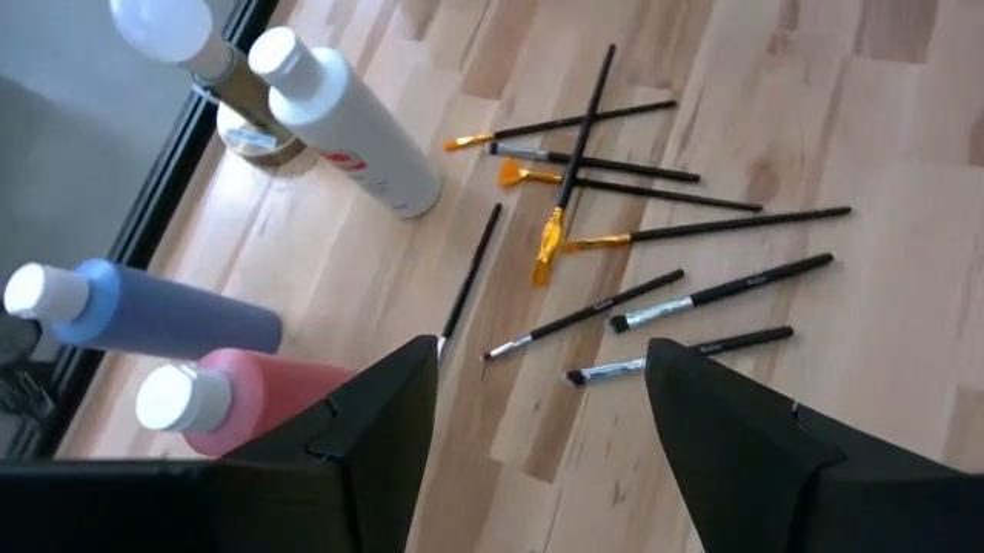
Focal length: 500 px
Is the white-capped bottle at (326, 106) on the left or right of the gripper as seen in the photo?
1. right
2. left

2

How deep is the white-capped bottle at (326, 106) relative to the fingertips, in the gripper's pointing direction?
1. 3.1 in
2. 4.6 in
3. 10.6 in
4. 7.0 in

4

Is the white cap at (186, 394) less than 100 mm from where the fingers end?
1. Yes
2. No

2

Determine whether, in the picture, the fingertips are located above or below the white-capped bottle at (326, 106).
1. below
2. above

1

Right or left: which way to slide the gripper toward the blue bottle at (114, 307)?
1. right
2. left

2

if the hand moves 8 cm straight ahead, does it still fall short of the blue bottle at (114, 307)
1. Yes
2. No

1

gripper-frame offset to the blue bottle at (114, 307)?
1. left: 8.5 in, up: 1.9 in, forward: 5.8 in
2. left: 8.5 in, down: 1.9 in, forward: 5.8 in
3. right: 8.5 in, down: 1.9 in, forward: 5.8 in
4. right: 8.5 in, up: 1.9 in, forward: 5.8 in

2

